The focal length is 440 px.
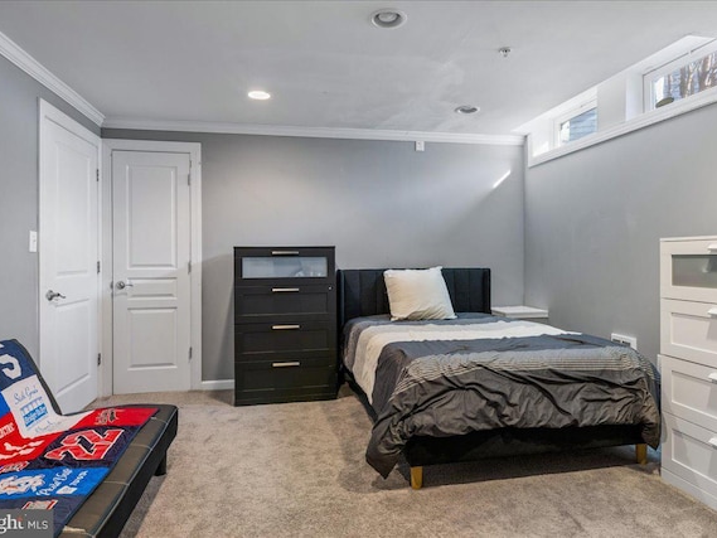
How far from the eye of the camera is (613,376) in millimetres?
2263

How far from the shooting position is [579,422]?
2.18 meters

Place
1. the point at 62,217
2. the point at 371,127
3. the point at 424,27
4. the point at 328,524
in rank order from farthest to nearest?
the point at 371,127 → the point at 62,217 → the point at 424,27 → the point at 328,524

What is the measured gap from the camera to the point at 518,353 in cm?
232

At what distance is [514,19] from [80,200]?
3.20m

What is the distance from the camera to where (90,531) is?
135 cm

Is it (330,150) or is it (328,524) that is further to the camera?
(330,150)

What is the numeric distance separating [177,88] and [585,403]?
3222 mm

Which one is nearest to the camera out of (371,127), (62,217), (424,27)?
(424,27)

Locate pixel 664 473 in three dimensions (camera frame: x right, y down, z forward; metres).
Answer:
(1.57, 1.05, 2.23)

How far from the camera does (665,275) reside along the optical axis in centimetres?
223

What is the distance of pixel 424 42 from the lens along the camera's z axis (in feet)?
8.07

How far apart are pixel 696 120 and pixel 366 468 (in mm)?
2749

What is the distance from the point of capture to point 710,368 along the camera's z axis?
2.02m

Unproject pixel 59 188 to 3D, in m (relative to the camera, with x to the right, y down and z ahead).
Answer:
(-2.05, -0.55, 3.09)

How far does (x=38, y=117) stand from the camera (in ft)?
9.24

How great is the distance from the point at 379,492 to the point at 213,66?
2.62 metres

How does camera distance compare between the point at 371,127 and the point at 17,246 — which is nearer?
the point at 17,246

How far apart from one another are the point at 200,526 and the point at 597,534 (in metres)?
1.68

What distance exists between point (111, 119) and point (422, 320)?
311 centimetres

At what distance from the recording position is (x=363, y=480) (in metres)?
2.30

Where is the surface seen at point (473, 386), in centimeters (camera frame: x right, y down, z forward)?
(56, 57, 216)
